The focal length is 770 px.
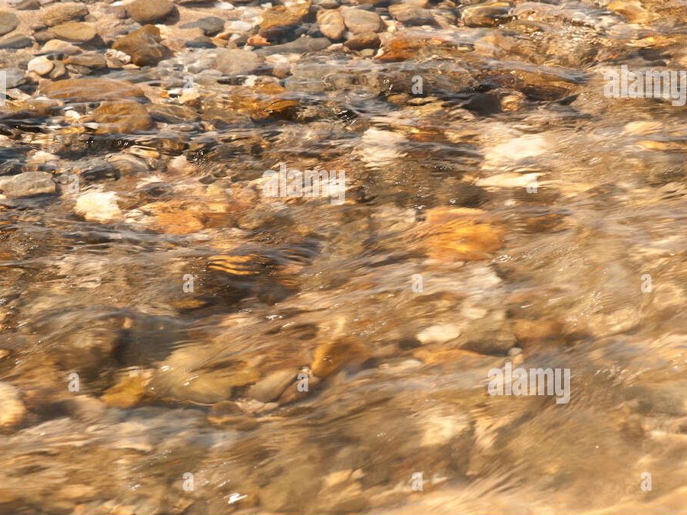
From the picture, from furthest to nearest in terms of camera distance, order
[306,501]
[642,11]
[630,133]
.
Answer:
[642,11], [630,133], [306,501]

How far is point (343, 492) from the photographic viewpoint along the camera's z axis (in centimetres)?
233

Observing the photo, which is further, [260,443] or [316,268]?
[316,268]

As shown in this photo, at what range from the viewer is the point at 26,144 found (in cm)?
477

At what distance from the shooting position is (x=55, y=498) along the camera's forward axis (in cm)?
234

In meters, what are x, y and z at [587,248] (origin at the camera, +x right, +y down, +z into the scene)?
(1.04, -0.04, 3.35)

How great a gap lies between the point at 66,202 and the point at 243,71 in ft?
5.84

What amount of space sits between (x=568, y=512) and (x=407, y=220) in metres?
2.11

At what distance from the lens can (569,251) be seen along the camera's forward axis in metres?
3.35

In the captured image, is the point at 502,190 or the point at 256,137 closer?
the point at 502,190

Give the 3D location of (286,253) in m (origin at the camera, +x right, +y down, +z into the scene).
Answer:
(-0.29, -0.02, 3.85)

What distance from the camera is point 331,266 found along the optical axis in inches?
146

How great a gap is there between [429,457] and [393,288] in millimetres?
1057

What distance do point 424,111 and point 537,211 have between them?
1465 mm

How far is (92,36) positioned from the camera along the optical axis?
5.84m

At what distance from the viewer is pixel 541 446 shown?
93.9 inches

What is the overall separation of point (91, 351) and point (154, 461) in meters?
0.82

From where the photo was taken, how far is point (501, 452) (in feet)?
7.86

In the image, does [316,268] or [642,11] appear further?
[642,11]

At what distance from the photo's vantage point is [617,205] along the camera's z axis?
3703 mm

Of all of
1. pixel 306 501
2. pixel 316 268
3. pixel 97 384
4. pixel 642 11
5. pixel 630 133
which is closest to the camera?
pixel 306 501

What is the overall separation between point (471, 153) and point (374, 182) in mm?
633

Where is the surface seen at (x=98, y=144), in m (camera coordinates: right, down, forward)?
(-1.56, -0.72, 4.80)
